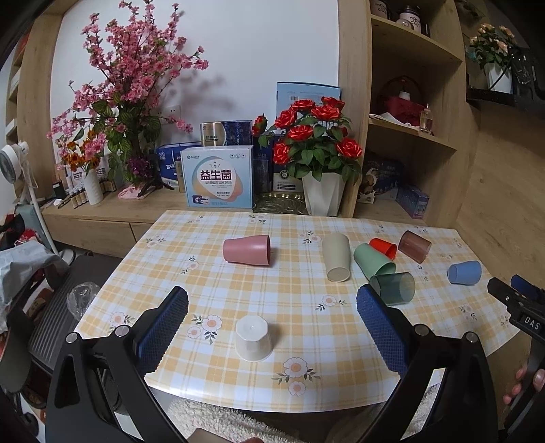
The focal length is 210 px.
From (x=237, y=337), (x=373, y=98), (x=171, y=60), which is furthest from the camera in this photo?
(x=373, y=98)

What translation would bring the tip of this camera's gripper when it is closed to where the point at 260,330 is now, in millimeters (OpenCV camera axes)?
(-15, 116, 149)

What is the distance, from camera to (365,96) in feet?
1.599

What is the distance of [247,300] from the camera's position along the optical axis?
40.6cm

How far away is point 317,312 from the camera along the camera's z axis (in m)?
0.380

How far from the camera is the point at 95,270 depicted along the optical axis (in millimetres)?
689

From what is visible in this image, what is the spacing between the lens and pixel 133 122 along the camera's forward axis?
0.739 m

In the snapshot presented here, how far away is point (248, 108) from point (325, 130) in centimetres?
52.1

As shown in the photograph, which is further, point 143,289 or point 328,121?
point 328,121

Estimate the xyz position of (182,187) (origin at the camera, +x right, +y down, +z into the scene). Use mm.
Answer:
(-432, -189, 946)

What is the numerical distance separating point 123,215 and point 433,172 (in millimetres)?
1377

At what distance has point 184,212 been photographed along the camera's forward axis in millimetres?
720

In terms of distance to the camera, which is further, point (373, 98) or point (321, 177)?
point (373, 98)

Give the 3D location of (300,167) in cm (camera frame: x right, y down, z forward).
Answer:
(9.1, -18.2, 63.1)

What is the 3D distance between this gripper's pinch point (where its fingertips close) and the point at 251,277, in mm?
344

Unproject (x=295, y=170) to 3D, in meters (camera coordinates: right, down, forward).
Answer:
(0.074, -0.171, 0.627)

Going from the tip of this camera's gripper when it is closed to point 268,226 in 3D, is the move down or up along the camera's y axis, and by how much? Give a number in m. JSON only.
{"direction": "up", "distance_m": 0.034}

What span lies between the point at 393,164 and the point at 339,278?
722 mm

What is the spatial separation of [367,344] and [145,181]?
1.138 m

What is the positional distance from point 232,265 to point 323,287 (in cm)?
21.9

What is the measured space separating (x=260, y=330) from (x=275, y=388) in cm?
10.3

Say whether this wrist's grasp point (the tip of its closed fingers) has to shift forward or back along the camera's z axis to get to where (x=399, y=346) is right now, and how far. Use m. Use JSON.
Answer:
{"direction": "back", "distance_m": 0.068}

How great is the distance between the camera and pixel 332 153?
1.837ft

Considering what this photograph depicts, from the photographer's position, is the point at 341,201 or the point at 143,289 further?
the point at 341,201

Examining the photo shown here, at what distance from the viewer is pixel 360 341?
317mm

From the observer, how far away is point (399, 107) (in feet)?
2.095

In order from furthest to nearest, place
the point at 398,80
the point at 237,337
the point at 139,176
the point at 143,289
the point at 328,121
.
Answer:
the point at 139,176
the point at 398,80
the point at 328,121
the point at 143,289
the point at 237,337
